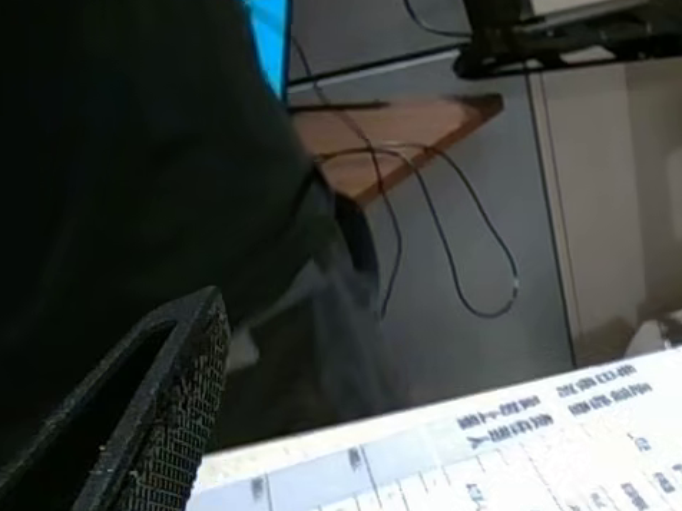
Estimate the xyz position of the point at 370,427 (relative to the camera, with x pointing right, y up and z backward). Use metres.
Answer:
(0.013, -0.077, -0.414)

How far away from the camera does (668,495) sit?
319 millimetres

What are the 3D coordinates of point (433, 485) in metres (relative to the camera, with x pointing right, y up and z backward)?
(0.036, -0.091, -0.361)

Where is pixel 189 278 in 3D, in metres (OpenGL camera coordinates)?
(-0.077, -0.013, -0.509)

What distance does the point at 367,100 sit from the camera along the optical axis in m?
1.364

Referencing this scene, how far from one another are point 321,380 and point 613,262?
1.266m

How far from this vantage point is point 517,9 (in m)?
1.229

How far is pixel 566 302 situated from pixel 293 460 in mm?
1400

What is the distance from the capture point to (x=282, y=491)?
0.384 metres

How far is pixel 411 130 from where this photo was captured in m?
1.080

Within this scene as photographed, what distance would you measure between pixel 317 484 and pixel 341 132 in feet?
2.617

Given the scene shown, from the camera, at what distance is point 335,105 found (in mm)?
1261

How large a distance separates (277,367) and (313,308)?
1.53 inches

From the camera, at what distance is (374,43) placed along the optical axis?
1324mm

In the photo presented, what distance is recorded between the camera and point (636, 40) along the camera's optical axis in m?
1.201

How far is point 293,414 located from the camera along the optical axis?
535 mm
